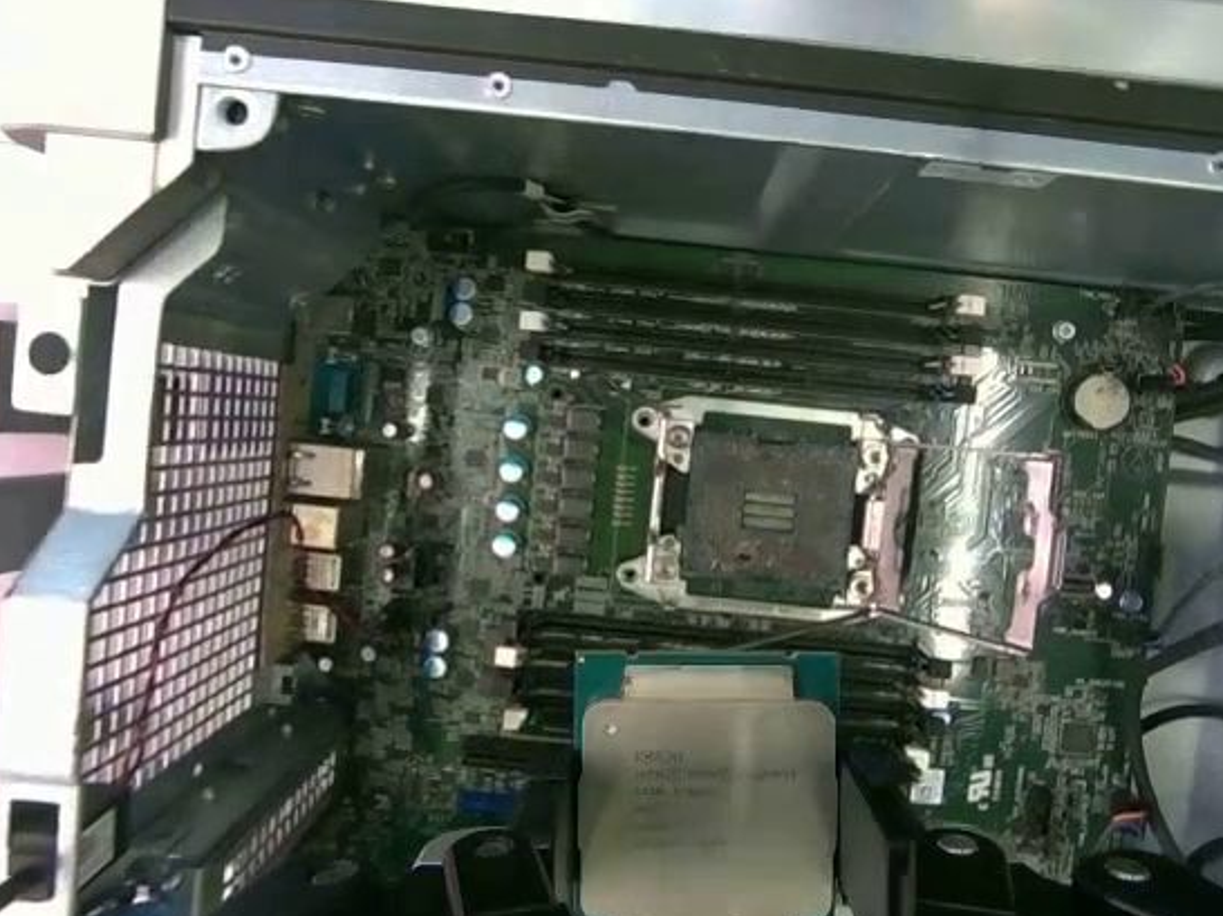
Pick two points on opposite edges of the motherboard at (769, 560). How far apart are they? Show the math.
Actual size ~ 30.2 cm
Opposite edges: (301, 542), (1154, 576)
Apparent size = sqrt((1154 - 301)**2 + (576 - 542)**2) = 854 px
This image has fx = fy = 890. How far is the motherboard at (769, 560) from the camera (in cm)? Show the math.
Depth = focal length * actual size / apparent size = 890 * 30.2 / 854 = 31.5 cm
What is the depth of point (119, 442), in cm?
18.2
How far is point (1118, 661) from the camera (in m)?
0.324
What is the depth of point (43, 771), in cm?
16.8
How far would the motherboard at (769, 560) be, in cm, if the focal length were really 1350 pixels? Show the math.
Depth = focal length * actual size / apparent size = 1350 * 30.2 / 854 = 47.7 cm
